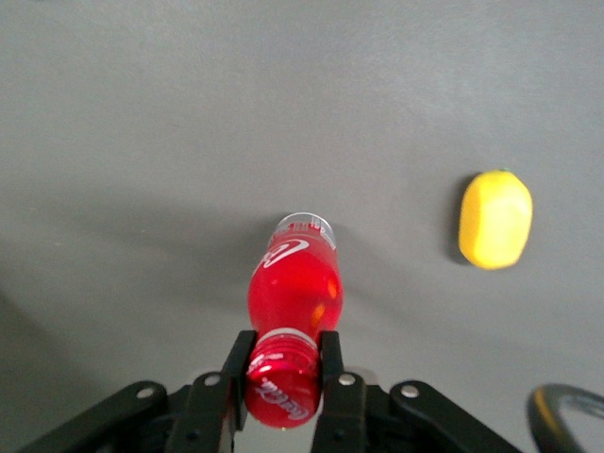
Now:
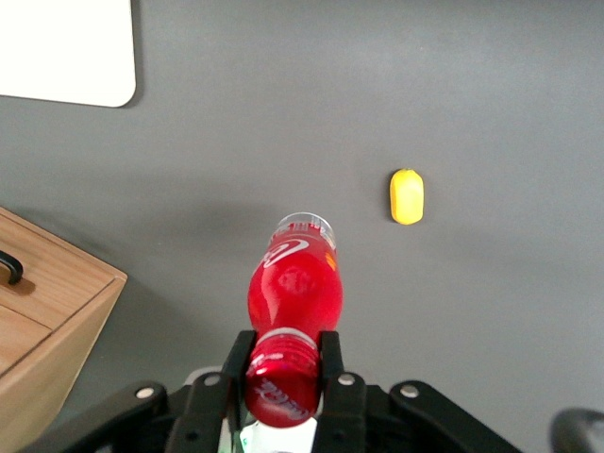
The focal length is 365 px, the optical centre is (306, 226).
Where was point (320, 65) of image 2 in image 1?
out of view
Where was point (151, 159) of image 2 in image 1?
[65, 99]
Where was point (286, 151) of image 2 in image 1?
[296, 116]
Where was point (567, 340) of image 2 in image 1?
out of view
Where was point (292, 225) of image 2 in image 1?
moved
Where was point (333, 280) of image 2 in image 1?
moved
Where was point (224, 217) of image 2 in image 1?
[175, 216]
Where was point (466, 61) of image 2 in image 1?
out of view
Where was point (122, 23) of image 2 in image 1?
out of view
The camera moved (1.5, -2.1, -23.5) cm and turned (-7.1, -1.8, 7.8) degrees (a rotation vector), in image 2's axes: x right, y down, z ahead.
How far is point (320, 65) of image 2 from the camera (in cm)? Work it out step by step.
Same point in image 1: out of view, so can't triangulate
Depth by eye ≈ 49.2 cm
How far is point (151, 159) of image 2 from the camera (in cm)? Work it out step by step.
Same point in image 1: (65, 99)
Lens distortion: small
With the camera's turn undone = (65, 99) rotated by (7.1, 1.8, -7.8) degrees = (52, 84)
Shift in x = 52 - 151 = -99 px
Pixels from centre = 52 - 306 = -254 px
Depth = (focal length × move right - pixels from centre × move ahead) / shift = (365 × 1.5 - (-254) × (-23.5)) / (-99) = (547.5 - 5969) / (-99) = -5421.5 / (-99) = 54.8 cm
